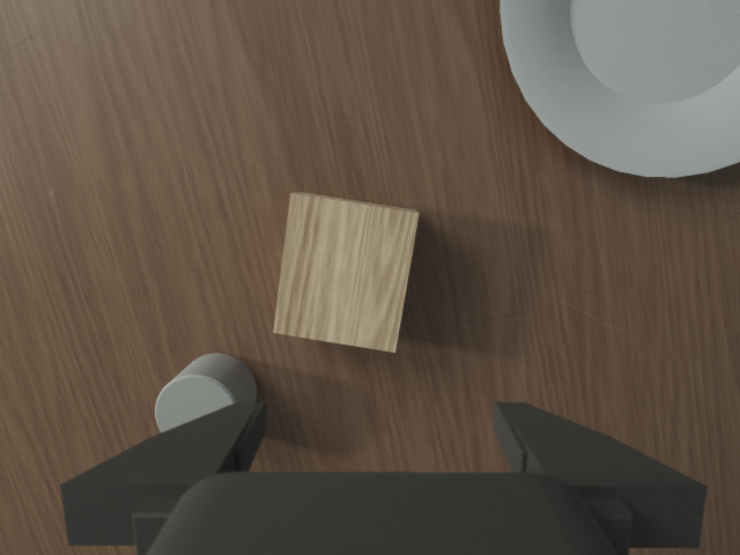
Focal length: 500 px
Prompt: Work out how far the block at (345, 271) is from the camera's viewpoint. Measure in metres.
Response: Looks like 0.229 metres.

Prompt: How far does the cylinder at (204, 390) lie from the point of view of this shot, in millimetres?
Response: 240 millimetres or so.

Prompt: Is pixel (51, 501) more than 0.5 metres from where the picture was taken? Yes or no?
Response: No.

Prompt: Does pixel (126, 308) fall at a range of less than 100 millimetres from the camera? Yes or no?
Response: No.

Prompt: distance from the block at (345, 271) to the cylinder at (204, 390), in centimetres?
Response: I'd say 8.9 centimetres.

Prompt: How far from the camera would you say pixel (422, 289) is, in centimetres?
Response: I'd say 26.1 centimetres.

